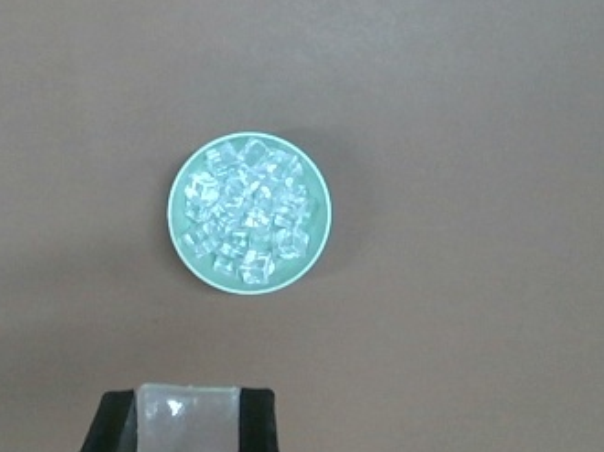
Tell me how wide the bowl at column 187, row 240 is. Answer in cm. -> approximately 13.6 centimeters
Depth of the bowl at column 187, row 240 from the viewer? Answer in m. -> approximately 0.595 meters
